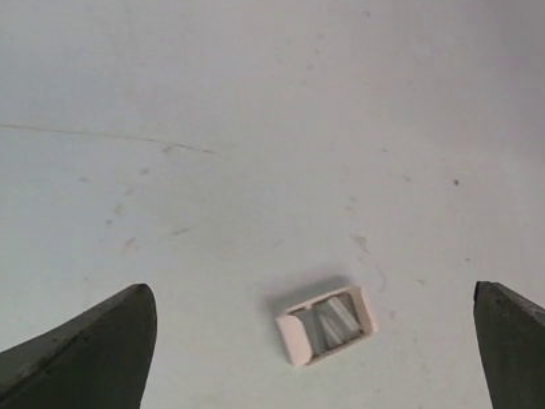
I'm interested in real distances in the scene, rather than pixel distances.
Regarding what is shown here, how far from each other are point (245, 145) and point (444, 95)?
19.9 cm

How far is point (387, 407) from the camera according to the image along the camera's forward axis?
345mm

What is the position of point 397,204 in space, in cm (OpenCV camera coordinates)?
(8.9, 0.0, 40.1)

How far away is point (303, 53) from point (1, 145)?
204mm

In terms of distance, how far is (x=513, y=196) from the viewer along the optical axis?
0.469 meters

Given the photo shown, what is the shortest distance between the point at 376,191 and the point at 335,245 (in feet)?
0.189

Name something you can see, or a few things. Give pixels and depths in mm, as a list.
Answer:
- staples (335, 324): 337 mm

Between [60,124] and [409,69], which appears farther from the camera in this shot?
[409,69]

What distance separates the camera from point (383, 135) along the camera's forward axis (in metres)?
0.414

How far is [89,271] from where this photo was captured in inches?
11.27

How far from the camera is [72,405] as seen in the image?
0.101 m

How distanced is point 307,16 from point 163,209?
18.8cm

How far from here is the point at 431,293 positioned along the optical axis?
0.391 metres

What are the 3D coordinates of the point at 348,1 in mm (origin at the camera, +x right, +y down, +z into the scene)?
(59, -154, 439)

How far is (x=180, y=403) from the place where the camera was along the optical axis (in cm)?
28.7

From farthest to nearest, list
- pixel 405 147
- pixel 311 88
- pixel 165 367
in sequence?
pixel 405 147
pixel 311 88
pixel 165 367

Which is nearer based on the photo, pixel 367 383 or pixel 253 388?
pixel 253 388

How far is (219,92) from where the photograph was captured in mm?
356
